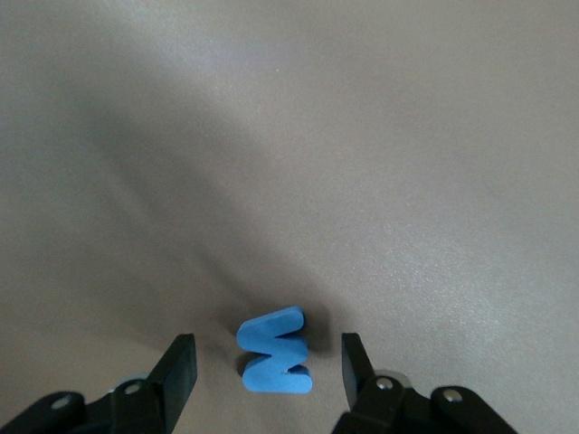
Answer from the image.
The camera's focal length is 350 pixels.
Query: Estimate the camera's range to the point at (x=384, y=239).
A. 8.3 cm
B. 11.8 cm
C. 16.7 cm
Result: C
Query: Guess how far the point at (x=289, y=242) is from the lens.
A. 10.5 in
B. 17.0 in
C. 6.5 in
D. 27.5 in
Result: C
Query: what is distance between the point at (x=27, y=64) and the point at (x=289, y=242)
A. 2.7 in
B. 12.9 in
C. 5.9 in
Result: C
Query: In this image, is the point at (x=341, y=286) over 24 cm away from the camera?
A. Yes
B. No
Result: B
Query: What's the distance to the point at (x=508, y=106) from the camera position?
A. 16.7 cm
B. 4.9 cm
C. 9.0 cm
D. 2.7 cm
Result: A
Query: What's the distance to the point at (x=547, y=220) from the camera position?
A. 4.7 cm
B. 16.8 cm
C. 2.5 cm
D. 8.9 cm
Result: B
